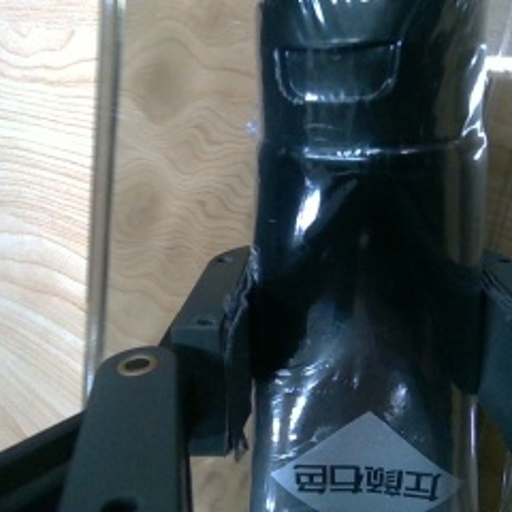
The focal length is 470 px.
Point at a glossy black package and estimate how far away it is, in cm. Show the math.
Position in the image: (365, 265)
Endpoints: (254, 253), (477, 259)
Apparent span = sqrt((477 - 254)^2 + (259 - 253)^2) = 223 px
Real span: about 3.9 cm
Depth = focal length * real span / apparent span = 470 * 3.9 / 223 = 8.2 cm
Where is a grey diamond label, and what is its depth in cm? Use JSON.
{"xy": [361, 472], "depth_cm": 7.8}
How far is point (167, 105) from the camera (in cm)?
17.2
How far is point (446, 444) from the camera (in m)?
0.08
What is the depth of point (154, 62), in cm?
17.2
